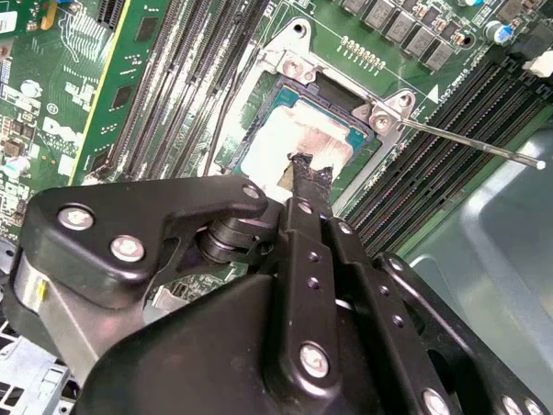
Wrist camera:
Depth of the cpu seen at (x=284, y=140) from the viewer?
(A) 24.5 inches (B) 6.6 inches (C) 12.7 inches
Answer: (B)
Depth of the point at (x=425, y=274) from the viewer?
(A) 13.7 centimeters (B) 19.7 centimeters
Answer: (B)
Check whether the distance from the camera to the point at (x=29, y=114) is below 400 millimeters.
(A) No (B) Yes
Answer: (B)
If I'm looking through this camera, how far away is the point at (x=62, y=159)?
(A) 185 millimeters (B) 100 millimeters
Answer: (A)
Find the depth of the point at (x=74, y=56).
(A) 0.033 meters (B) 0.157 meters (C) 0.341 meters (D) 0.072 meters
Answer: (B)
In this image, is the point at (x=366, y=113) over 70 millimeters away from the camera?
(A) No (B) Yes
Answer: (B)
